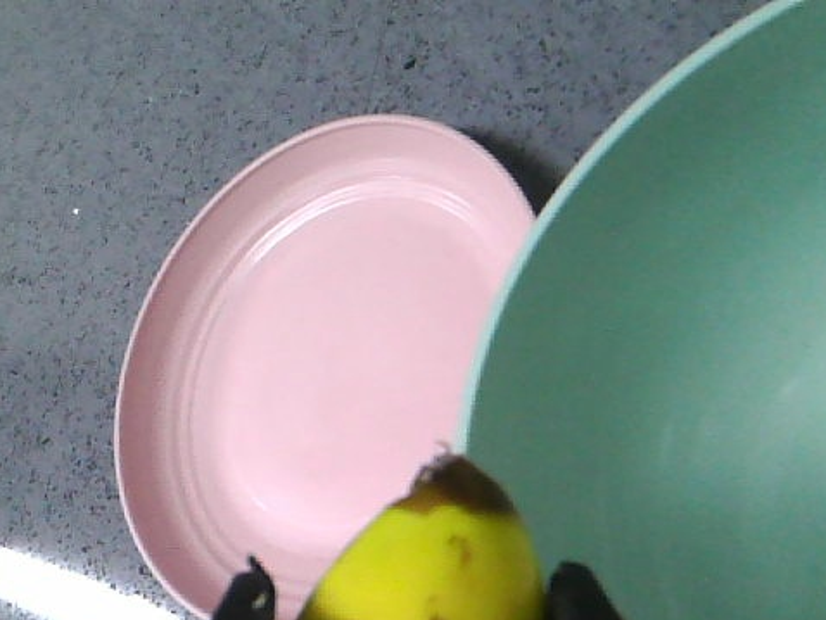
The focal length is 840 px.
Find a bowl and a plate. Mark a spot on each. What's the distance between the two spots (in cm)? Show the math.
Bowl: at (697, 389), depth ≈ 22.2 cm
Plate: at (306, 337), depth ≈ 34.2 cm
Offset across the image ≈ 11.5 cm
Depth offset = 34.2 - 22.2 = 12.0 cm
Straight-line distance = √(offset across the image² + depth offset²) = √(11.5² + 12.0²) = 16.6 cm
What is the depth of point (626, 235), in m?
0.200
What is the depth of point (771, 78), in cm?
18.1
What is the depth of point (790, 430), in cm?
22.1
